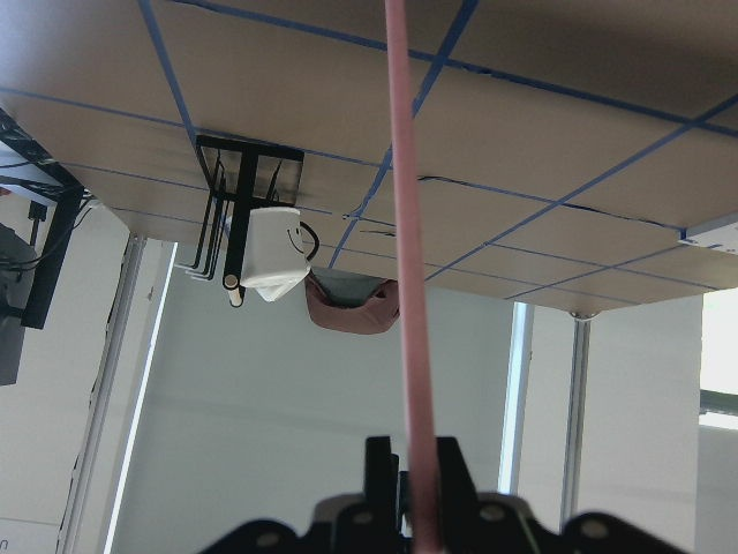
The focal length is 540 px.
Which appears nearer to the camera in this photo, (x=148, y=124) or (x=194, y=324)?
(x=148, y=124)

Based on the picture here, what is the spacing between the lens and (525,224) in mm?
814

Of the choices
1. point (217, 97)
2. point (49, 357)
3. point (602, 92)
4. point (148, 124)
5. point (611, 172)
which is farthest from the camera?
point (49, 357)

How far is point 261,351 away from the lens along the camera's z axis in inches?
96.43

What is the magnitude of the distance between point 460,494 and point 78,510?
1355 mm

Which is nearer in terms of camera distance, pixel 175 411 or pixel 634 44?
pixel 634 44

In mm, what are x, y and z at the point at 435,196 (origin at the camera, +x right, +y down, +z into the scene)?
(90, -113, 753)

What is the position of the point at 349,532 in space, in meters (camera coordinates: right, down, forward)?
(-0.004, 0.052, 0.108)

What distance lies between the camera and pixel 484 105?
19.71 inches

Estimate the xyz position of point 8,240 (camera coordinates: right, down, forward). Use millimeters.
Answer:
(-713, -72, 1050)

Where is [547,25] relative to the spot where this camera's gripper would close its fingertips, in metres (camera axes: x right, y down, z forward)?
(0.114, -0.238, 0.224)

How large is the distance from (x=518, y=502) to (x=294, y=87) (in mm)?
473

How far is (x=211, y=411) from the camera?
2.371 m

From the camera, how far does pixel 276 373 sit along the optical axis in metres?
2.446

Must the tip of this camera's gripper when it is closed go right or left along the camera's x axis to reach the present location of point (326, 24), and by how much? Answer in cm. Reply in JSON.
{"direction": "left", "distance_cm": 4.6}

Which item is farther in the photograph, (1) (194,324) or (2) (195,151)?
(1) (194,324)

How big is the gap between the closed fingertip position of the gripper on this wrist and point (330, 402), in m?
2.379

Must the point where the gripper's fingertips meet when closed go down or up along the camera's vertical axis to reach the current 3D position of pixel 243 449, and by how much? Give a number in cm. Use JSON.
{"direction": "down", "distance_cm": 70.5}

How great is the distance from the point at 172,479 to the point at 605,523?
2.512 meters

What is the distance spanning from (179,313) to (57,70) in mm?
1967

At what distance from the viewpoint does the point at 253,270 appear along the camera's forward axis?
0.646 metres

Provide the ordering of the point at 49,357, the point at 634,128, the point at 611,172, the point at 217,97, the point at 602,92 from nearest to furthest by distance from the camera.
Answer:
the point at 602,92, the point at 634,128, the point at 217,97, the point at 611,172, the point at 49,357

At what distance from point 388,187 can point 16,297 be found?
835 mm

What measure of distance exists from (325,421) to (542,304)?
1.362 m

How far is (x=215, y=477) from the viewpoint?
7.662 feet

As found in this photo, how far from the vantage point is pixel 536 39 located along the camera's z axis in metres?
0.400

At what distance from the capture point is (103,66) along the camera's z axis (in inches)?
20.78
